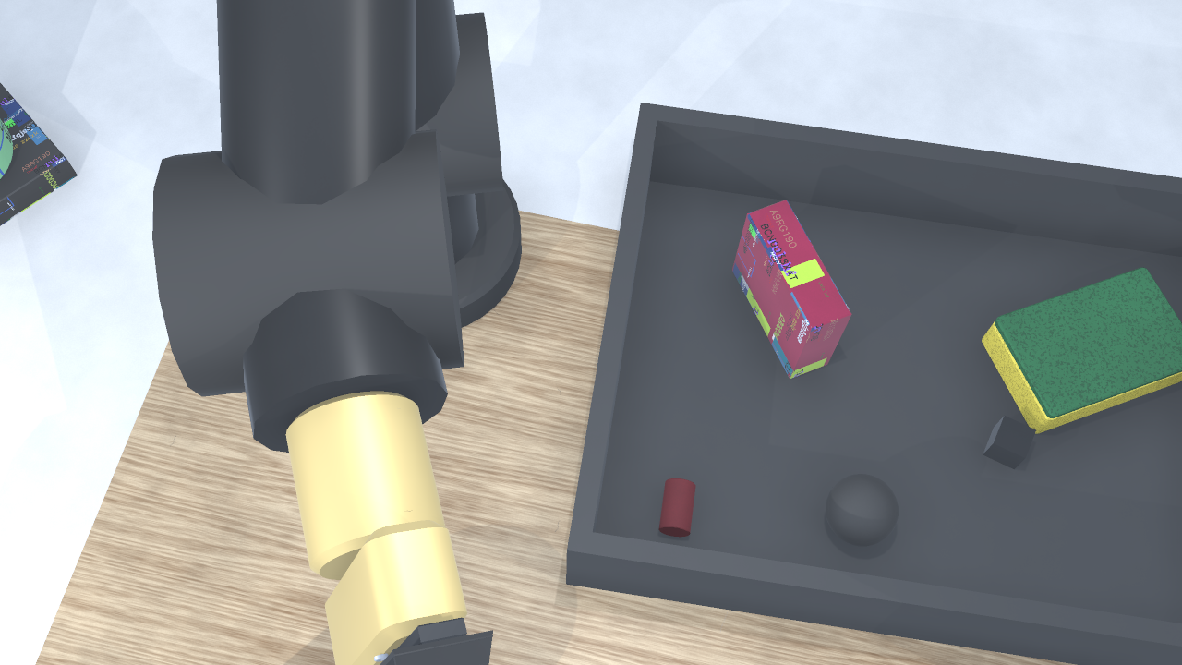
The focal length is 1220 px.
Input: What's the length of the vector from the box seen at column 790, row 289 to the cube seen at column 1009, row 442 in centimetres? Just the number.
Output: 16.8
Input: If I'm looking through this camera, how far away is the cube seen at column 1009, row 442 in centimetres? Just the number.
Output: 75.0
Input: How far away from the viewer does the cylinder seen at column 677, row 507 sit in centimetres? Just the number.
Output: 73.0
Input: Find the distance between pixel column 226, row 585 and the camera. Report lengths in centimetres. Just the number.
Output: 72.5
